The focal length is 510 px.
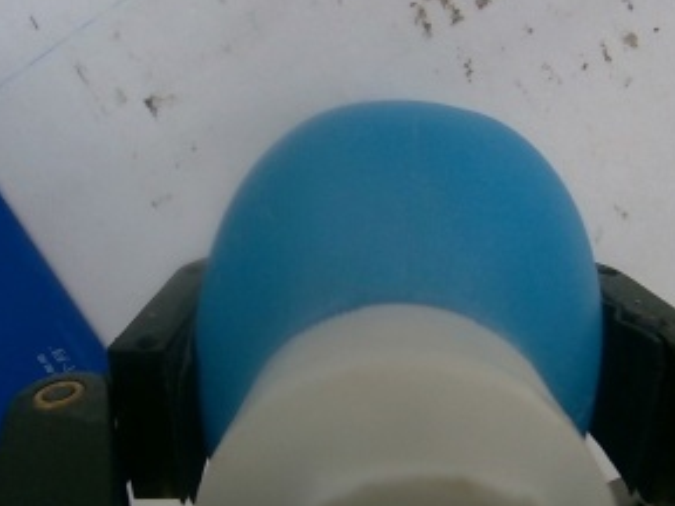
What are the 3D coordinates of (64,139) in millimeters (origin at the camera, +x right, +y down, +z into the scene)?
(-120, -50, 223)

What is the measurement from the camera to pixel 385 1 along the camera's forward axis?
0.657 feet

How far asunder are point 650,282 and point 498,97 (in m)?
0.106

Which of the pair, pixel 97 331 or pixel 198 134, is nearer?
pixel 198 134

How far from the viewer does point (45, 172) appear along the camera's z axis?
22.8cm

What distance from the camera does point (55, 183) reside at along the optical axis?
0.229 metres

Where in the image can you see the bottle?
(397, 228)

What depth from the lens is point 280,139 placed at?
0.216 meters

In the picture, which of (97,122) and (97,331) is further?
(97,331)

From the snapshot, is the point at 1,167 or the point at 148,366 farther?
the point at 1,167

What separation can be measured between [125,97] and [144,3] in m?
0.038

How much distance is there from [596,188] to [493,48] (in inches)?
2.86

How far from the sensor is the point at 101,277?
238mm

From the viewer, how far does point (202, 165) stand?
222 millimetres

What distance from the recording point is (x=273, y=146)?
8.48 inches

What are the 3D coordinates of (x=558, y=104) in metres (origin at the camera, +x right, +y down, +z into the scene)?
(0.090, -0.060, 0.205)

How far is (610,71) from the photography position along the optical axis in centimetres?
20.1
